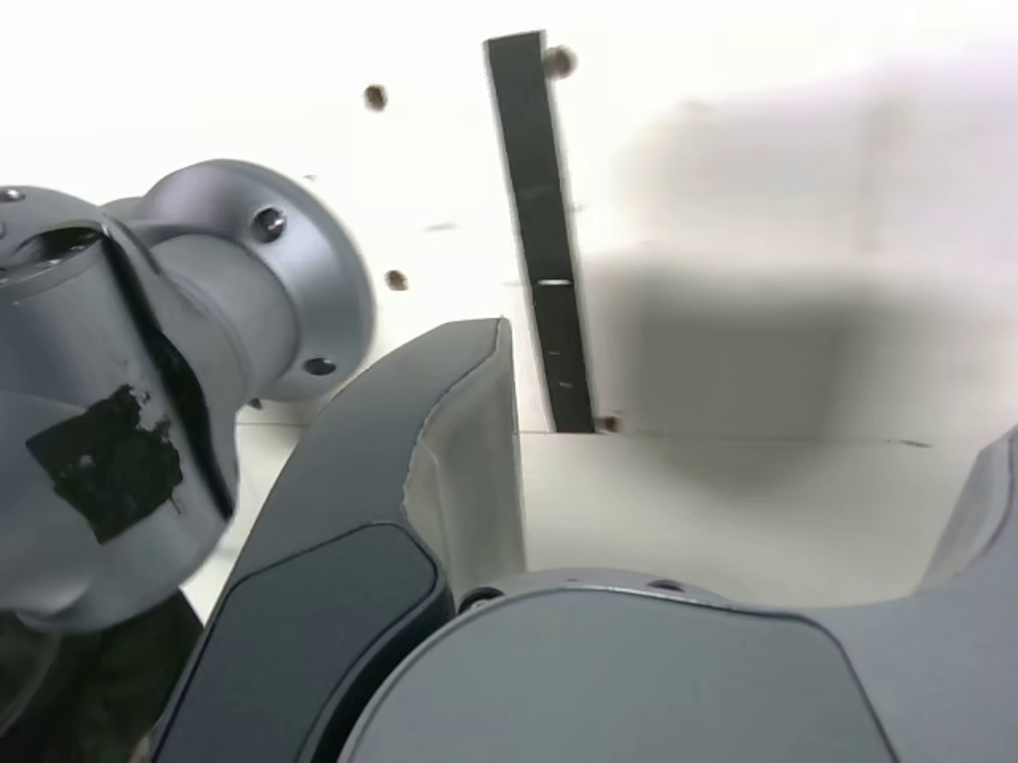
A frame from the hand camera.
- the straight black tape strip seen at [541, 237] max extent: 0.147 m.
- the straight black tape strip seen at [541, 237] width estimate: 0.019 m.
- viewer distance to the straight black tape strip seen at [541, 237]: 0.219 m.
